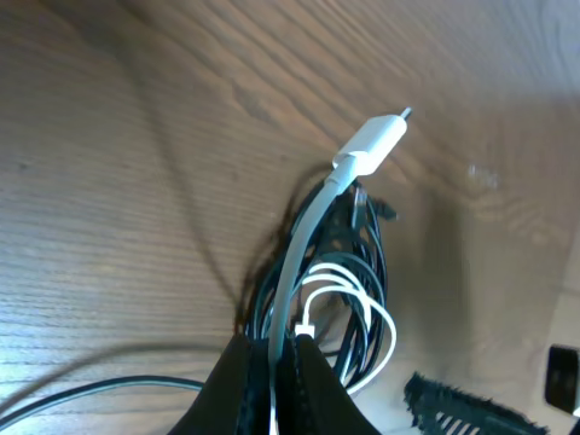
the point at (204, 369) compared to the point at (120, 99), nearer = point at (120, 99)
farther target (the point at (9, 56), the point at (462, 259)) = point at (462, 259)
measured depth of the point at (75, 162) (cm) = 16.8
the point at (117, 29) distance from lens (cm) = 17.1
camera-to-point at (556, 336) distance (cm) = 81.7
